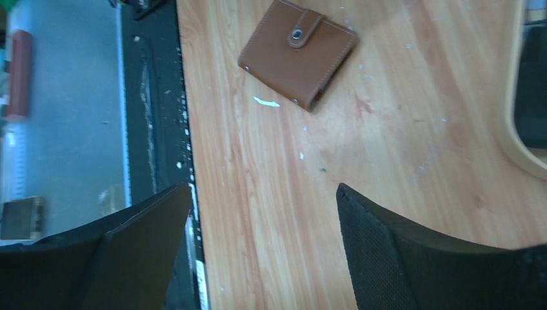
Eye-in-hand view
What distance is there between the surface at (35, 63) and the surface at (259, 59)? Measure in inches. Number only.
23.8
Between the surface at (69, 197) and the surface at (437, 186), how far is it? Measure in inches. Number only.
20.9
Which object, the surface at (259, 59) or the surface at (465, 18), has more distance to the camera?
surface at (259, 59)
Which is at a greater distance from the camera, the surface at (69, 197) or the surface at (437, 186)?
surface at (69, 197)
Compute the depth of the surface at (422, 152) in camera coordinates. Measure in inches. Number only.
8.5
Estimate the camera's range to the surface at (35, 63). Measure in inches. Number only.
23.8
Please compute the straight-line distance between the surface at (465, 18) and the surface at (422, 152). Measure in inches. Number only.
4.3
